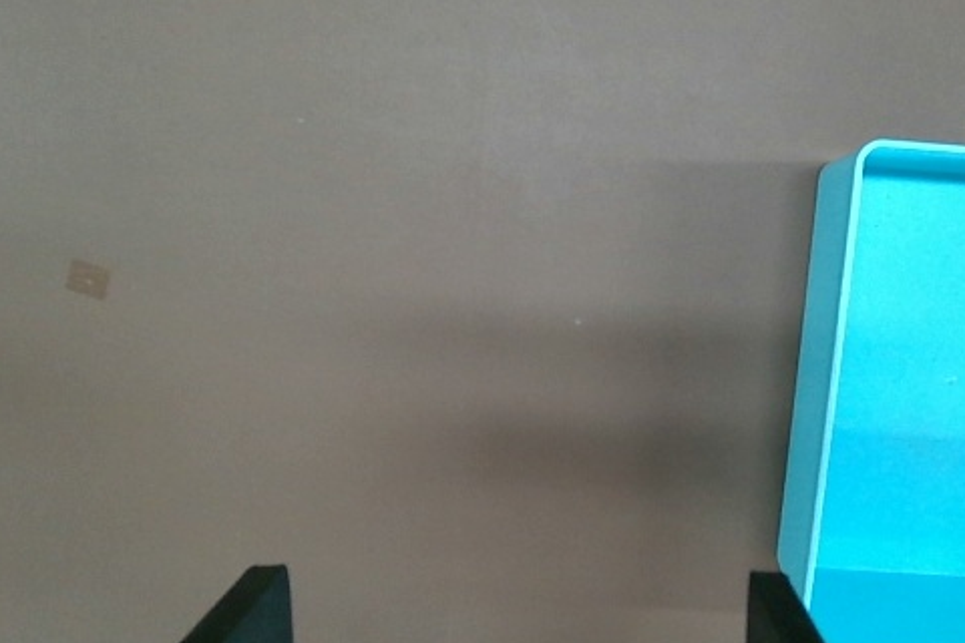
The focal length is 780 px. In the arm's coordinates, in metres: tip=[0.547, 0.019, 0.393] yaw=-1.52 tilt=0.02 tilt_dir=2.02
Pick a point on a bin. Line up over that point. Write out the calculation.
Bin: at (827, 424)
Spot straight below the gripper: (567, 323)
Error right in the image ≈ 0.159 m
Error up in the image ≈ -0.052 m
Image right, in the arm's axes = (cos(yaw), sin(yaw)) = (cos(-1.52), sin(-1.52)) = (0.051, -0.999)
Image up, in the arm's axes = (-sin(yaw), cos(yaw)) = (0.999, 0.051)
Move = error right × image right + error up × image up = 0.159 × (0.051, -0.999) + (-0.052) × (0.999, 0.051) = (-0.044, -0.161) m
Goal = tip + move = (0.547, 0.019) + (-0.044, -0.161) = (0.503, -0.142) m
Distance to move = √((-0.044)² + (-0.161)²) = 0.167 m
Already lined up (within 0.02 m)? 0.167 ≥ 0.02, so no
